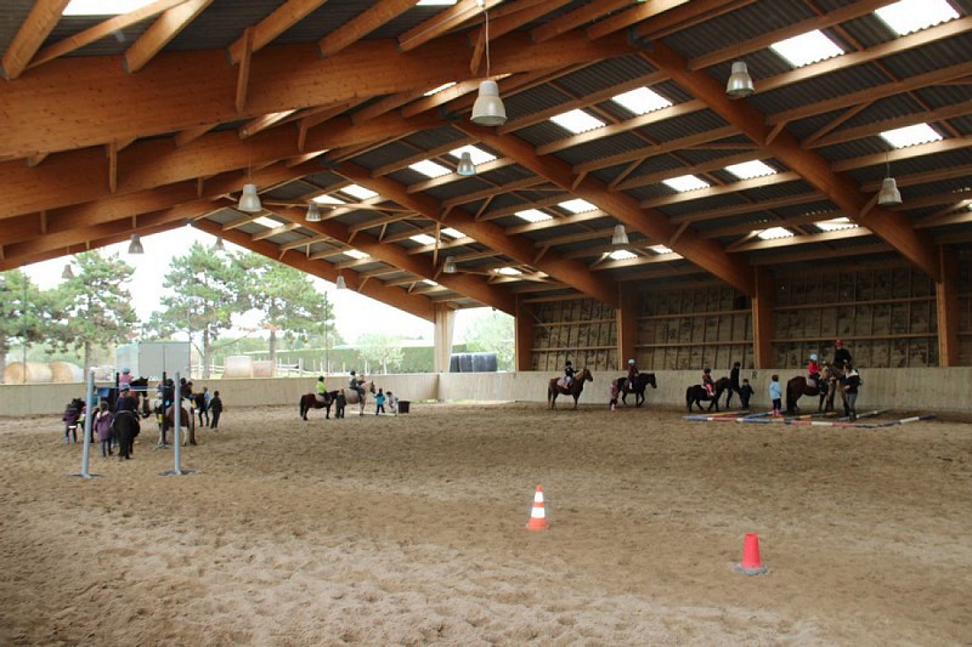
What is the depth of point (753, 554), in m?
5.65
